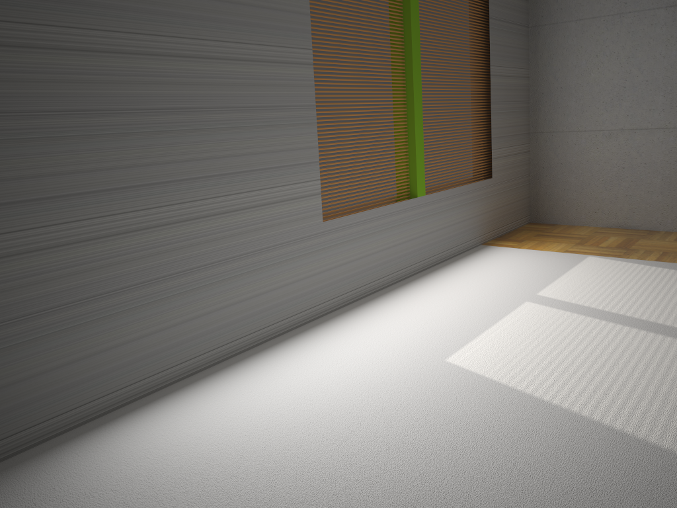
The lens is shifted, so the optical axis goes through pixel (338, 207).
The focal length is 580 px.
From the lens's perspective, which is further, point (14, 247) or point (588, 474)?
point (14, 247)

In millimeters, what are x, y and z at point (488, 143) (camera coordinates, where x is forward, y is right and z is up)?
(6632, 1707, 726)

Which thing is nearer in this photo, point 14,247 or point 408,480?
point 408,480

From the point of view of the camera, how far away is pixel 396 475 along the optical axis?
87.9 inches

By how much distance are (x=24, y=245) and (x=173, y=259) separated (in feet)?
2.52

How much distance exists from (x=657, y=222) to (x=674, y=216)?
0.58ft

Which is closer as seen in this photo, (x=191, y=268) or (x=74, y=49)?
(x=74, y=49)

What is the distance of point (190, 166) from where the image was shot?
3.17 m

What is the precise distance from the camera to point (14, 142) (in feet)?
8.08

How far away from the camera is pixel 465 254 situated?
5.70m

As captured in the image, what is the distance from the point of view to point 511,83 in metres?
6.49

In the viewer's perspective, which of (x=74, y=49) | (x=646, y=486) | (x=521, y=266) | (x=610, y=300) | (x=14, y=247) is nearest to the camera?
(x=646, y=486)

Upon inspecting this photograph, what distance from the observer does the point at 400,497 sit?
6.89 feet

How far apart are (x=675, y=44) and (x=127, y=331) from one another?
5.83 metres

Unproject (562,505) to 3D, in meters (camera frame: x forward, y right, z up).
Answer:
(2.01, 0.77, -1.02)

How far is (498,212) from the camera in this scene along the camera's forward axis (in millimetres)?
6368

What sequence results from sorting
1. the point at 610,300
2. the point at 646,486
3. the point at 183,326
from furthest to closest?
the point at 610,300 → the point at 183,326 → the point at 646,486

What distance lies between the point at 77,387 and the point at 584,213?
5737 millimetres

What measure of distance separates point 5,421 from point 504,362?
2.42m

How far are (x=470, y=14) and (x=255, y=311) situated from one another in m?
4.13

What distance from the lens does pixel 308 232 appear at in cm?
395

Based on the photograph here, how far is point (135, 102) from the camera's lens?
9.50 feet

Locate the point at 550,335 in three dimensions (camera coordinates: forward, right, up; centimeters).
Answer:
(354, 128, -77)
